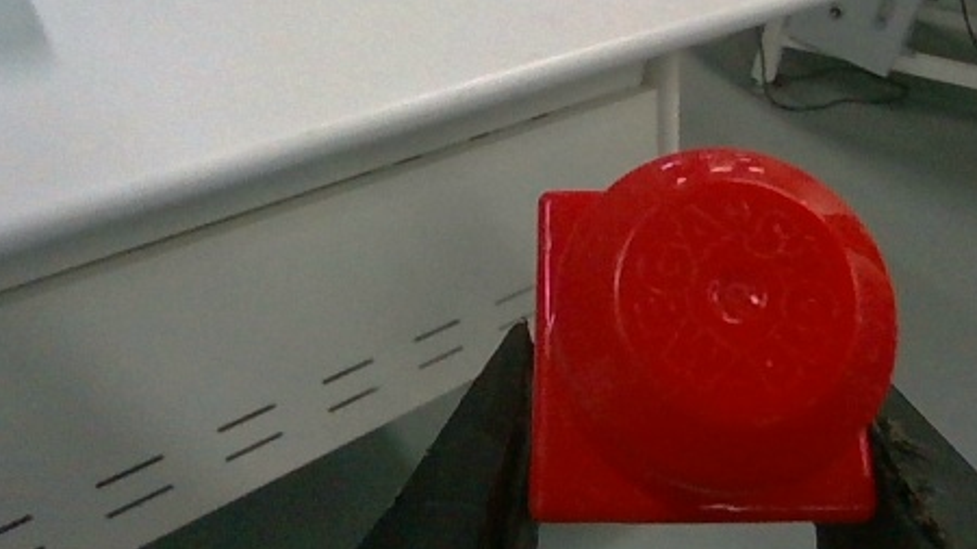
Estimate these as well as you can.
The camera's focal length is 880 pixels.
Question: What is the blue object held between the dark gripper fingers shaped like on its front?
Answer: It's red, not blue; the front is round.

Question: What's the depth to the red block seen at (711, 365), in mm?
Answer: Approximately 68 millimeters

Question: Width of the red block seen at (711, 365) please. (in mm)
Answer: Approximately 32 millimeters

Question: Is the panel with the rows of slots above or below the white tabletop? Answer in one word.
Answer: Below

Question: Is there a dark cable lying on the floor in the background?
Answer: Yes, a dark cable lies on the floor at the upper right.

